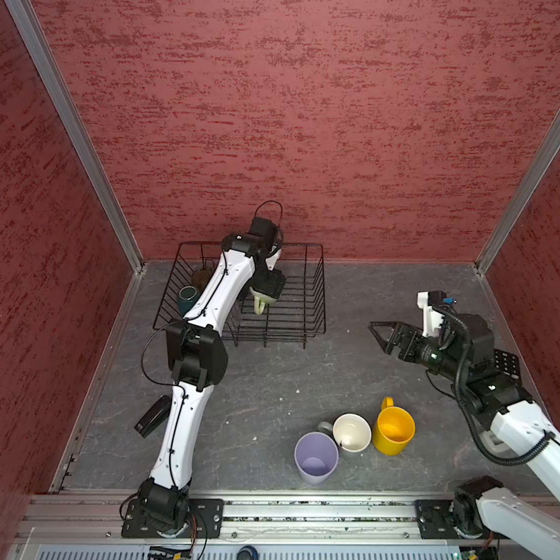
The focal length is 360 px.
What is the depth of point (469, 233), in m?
1.189
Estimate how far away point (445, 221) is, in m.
1.139
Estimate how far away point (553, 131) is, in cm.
91.0
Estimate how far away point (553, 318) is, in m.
0.948
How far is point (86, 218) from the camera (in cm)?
97.2
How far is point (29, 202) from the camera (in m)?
0.766
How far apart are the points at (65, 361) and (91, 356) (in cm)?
12.0
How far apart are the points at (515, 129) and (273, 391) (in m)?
0.916
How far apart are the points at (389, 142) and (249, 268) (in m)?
0.530
